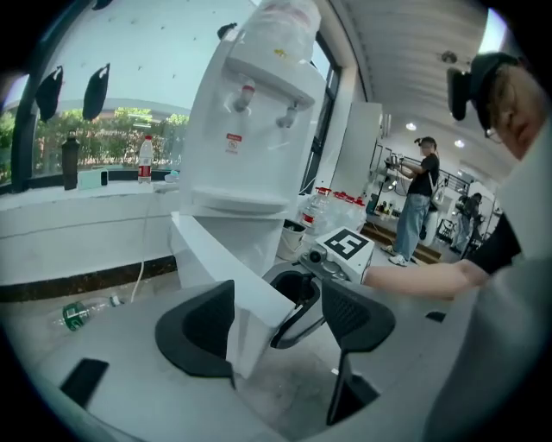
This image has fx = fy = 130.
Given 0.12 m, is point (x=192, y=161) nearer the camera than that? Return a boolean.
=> False
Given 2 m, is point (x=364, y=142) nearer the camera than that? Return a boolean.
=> True
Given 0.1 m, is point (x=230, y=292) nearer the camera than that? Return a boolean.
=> True
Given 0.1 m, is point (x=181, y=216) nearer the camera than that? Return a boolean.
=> False
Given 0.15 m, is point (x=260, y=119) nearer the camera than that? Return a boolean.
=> False
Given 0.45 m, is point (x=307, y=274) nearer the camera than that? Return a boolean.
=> True
